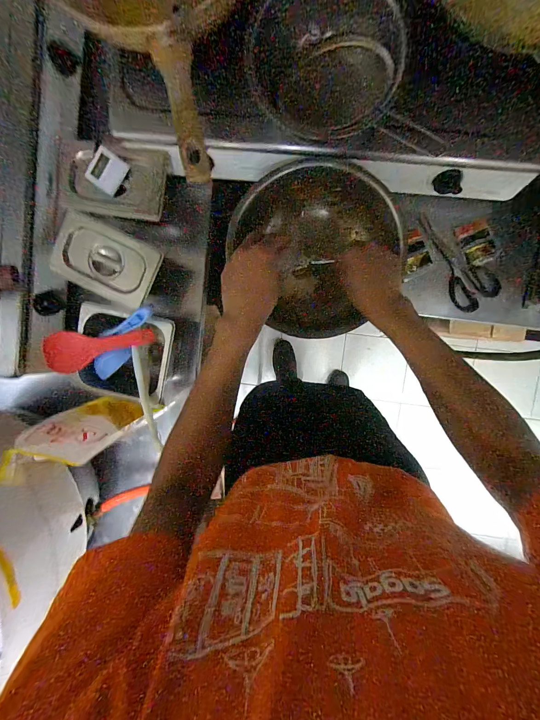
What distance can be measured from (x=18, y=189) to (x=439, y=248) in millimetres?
746

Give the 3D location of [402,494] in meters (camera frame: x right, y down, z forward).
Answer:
(0.147, 0.150, 0.348)

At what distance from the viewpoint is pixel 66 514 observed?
0.51 m

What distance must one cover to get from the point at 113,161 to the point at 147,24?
183 millimetres

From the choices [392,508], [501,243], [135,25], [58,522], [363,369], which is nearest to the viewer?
[392,508]

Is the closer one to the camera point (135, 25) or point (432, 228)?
point (135, 25)

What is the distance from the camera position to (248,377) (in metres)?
1.40

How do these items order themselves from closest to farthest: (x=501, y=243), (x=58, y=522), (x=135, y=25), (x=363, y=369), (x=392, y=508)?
(x=392, y=508), (x=135, y=25), (x=58, y=522), (x=501, y=243), (x=363, y=369)

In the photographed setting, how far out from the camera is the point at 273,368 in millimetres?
1434

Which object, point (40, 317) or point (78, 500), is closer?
point (78, 500)

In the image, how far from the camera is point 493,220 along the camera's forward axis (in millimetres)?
566

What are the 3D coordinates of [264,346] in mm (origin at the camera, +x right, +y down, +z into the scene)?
(-24, -59, 1417)

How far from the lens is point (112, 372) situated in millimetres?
598

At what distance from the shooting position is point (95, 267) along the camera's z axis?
0.54m

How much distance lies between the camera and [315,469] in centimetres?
35.9

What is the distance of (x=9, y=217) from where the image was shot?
1.693 ft

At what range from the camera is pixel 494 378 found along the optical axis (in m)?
1.43

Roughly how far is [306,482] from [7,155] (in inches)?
26.27

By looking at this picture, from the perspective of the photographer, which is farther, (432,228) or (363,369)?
(363,369)

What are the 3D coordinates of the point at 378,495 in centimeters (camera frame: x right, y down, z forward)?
(11.8, 14.7, 34.0)

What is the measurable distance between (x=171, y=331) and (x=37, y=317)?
282 mm

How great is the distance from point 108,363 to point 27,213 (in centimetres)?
28.8

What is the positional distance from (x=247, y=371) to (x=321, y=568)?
3.902ft
